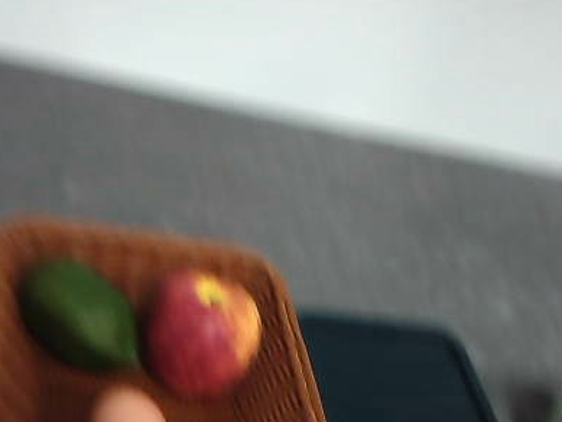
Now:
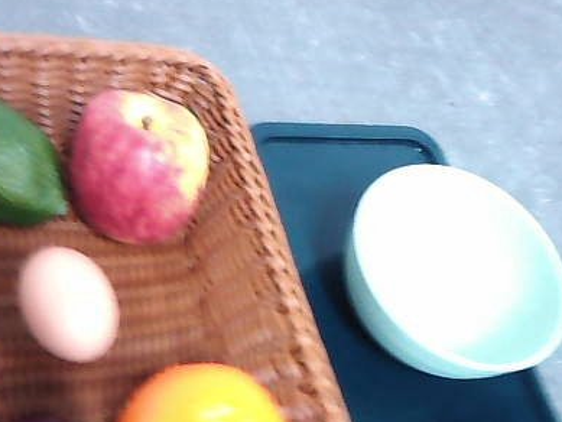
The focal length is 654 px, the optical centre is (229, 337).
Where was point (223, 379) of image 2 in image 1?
out of view
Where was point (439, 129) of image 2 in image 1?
[464, 331]
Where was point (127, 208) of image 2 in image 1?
[189, 366]
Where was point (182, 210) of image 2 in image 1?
[234, 370]
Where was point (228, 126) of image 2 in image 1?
[278, 308]
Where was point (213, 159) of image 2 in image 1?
[263, 334]
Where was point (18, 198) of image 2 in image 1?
[102, 348]
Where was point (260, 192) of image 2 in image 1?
[301, 362]
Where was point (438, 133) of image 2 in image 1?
[462, 334]
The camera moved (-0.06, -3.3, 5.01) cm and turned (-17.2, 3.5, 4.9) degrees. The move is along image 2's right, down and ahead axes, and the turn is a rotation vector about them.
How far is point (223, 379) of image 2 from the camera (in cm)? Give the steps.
In image 1: out of view, so can't triangulate
Estimated depth ≈ 29.0 cm
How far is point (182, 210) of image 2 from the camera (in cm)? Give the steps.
In image 1: (234, 370)
Lens distortion: small
Corrected for the turn = (234, 370) rotated by (17.2, -3.5, -4.9) degrees = (188, 171)
Parallax in y = 171 − 210 = -39 px
Pixels from centre = 171 − 337 = -166 px
Depth = (focal length × move down − pixels from centre × move ahead) / parallax = (654 × (-3.3) − (-166) × 5.01) / (-39) = (-2158.2 − (-831.66)) / (-39) = -1326.54 / (-39) = 34.0 cm
